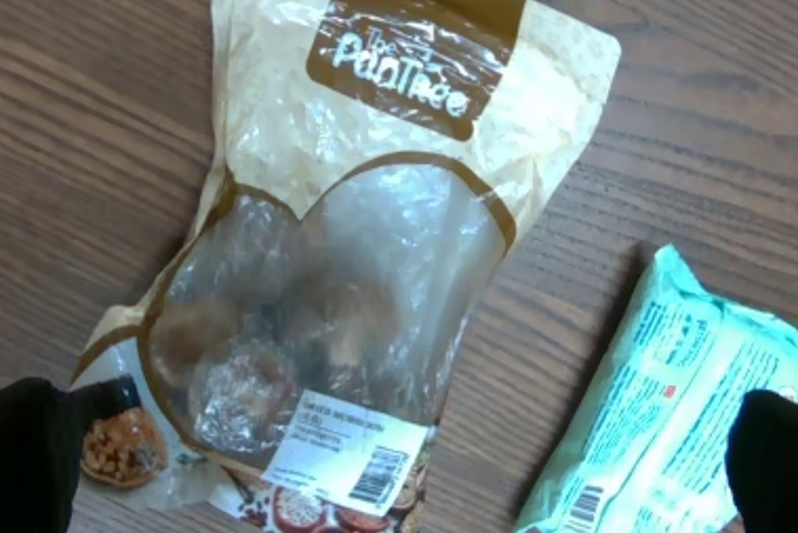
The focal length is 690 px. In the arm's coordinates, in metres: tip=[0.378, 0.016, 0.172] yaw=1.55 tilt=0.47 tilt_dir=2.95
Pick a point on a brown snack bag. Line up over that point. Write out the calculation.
Brown snack bag: at (352, 220)
Spot straight below the gripper: (359, 277)
Offset right in the picture ≈ -0.002 m
Offset up in the picture ≈ 0.020 m
Picture right, in the arm's axes = (cos(yaw), sin(yaw)) = (cos(1.55), sin(1.55)) = (0.021, 1.000)
Picture up, in the arm's axes = (-sin(yaw), cos(yaw)) = (-1.000, 0.021)
Move = offset right × picture right + offset up × picture up = -0.002 × (0.021, 1.000) + 0.020 × (-1.000, 0.021) = (-0.020, -0.002) m
Target = tip + move = (0.378, 0.016) + (-0.020, -0.002) = (0.358, 0.014) m
Distance to move = √((-0.020)² + (-0.002)²) = 0.02010 m
Lined up before moving (within 0.02 m)? 0.02010 ≥ 0.02, so no
